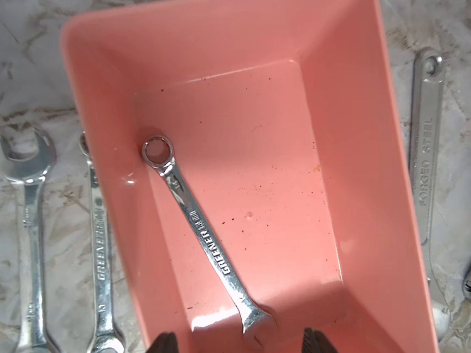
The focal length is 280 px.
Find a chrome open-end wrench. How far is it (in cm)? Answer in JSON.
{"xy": [256, 320], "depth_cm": 22.2}
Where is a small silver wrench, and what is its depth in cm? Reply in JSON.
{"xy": [430, 66], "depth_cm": 24.2}
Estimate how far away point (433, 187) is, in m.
0.25
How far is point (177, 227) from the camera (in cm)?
20.8
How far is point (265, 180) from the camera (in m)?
0.22
